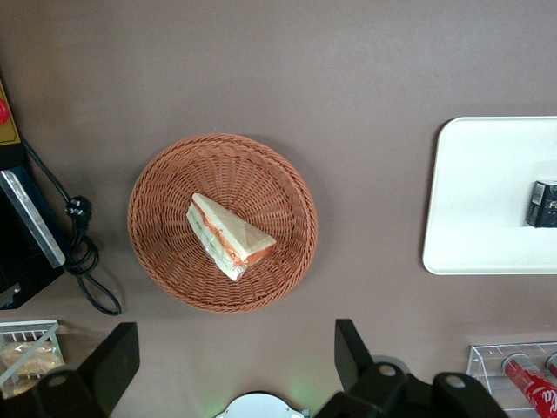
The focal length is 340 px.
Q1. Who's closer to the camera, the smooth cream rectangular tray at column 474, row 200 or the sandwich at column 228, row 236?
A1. the sandwich

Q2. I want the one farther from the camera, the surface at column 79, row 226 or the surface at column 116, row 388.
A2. the surface at column 79, row 226

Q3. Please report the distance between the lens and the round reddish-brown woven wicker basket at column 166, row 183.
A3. 21.2 in

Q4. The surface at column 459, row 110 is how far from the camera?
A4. 20.0 in

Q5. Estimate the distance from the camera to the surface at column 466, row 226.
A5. 22.3 in

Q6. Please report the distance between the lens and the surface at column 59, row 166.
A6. 21.6 in

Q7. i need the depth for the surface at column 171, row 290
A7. 21.8 in

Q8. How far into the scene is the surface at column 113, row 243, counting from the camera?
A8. 23.2 in

